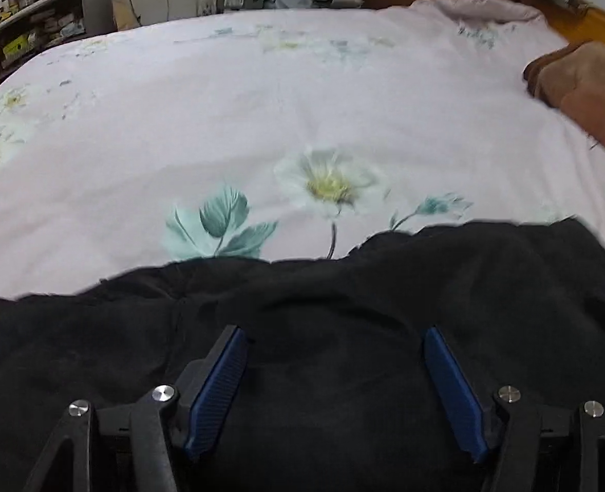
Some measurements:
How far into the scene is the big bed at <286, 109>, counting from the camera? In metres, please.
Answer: The big bed at <286, 109> sits about 0.367 m away.
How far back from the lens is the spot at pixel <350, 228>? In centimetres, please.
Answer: 26.2 cm or so.
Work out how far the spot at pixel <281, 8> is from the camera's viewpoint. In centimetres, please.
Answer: 111.2 cm.
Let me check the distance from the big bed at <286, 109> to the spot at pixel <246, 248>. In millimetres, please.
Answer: 211 mm or so.
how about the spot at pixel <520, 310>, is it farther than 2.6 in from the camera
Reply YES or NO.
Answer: YES
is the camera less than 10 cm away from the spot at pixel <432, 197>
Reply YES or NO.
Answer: NO
